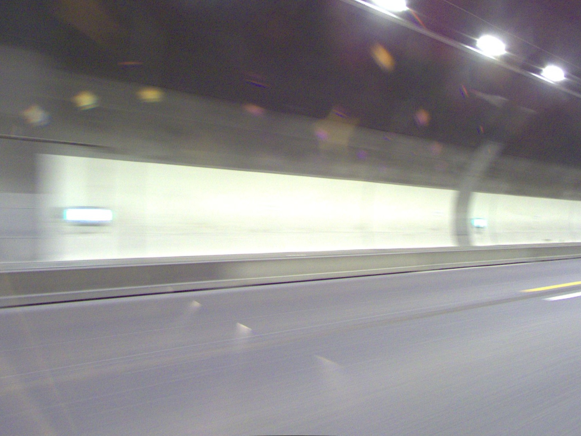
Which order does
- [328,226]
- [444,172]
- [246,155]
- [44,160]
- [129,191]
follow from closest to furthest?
[44,160]
[129,191]
[246,155]
[328,226]
[444,172]

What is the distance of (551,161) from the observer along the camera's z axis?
21.7 meters

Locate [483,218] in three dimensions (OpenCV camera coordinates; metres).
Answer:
(11.42, 0.02, 20.98)

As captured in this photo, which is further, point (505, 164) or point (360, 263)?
point (505, 164)

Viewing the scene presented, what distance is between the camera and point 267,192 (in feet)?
45.4

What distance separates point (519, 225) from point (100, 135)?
2392 centimetres

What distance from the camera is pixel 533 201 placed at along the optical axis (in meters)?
23.4

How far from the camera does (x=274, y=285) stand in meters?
7.86

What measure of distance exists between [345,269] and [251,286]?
99.9 inches

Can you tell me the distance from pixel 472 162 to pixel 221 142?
13623mm

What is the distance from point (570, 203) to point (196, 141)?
2760cm

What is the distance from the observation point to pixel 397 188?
1710 centimetres

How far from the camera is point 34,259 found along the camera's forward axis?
10.1 metres

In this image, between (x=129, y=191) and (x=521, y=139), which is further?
(x=521, y=139)

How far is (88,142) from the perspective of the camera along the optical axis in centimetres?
1051

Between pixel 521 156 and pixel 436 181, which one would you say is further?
pixel 521 156

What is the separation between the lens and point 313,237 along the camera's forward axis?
14893 millimetres

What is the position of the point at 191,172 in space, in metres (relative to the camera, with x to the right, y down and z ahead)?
(-3.38, -1.47, 12.25)

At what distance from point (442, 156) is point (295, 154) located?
26.5 feet

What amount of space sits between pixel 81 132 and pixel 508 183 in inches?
861

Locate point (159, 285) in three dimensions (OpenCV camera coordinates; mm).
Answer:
(-2445, 1206, 6693)

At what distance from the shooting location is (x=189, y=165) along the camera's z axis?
39.7 ft

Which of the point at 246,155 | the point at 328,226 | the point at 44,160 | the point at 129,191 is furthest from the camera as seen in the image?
the point at 328,226
